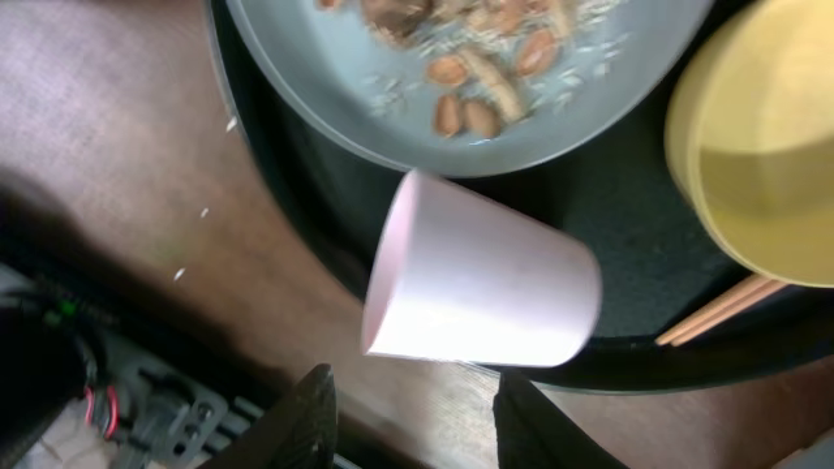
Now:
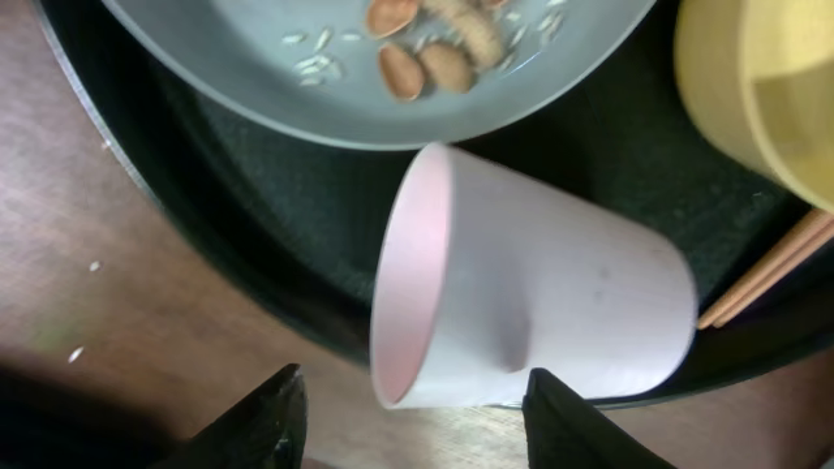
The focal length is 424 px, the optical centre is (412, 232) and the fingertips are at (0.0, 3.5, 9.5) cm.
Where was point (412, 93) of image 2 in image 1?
[449, 132]
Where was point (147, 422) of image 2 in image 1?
[220, 334]
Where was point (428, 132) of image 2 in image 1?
[455, 164]
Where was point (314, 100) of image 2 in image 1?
[377, 127]
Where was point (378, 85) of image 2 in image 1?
[427, 123]
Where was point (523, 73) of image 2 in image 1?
[537, 132]
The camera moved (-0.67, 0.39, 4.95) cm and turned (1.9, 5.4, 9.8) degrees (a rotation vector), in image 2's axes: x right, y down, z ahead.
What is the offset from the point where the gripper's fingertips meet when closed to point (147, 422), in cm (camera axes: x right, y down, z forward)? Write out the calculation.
In image 1: (220, 334)
Lens distortion: small
Corrected for the turn = (220, 334) rotated by (-1.9, -5.4, -9.8) degrees = (191, 391)
Shift in x = 191 - 147 = 44 px
Pixels from centre = 191 - 412 = -221 px
Depth = (focal length * move right - pixels from centre * move ahead) / shift = (424 * (-0.67) - (-221) * 4.95) / 44 = (-284.08 - (-1093.95)) / 44 = 809.87 / 44 = 18.4 cm
Right of the camera: about -11.7 cm
Down from the camera: about 8.3 cm
From the fingertips = (right, down, depth) - fingertips = (-11.7, 8.3, 18.4) - (0.0, 3.5, 9.5) = (-11.7, 4.8, 8.9) cm
Between the fingers? no
